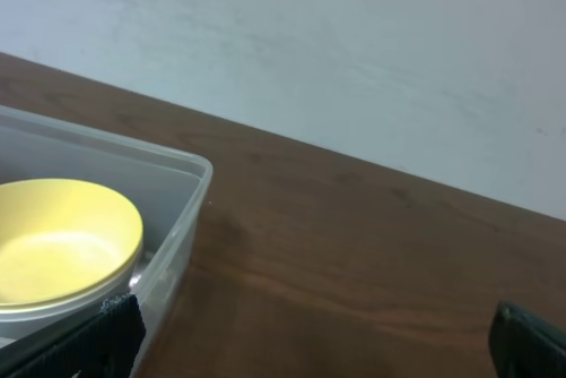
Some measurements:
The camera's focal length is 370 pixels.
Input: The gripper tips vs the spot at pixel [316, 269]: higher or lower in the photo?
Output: In the photo, the gripper tips appear lower than the spot at pixel [316, 269].
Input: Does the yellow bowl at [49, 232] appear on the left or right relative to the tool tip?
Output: Confirmed: left.
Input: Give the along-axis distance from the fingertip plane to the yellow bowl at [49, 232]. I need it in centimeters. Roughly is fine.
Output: Something like 16 cm.
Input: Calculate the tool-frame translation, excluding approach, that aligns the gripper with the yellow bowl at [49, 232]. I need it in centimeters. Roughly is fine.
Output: It's 20 cm left and 7 cm down in the gripper's frame.
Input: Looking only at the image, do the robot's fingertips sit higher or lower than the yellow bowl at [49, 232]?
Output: The robot's fingertips are lower in the image.
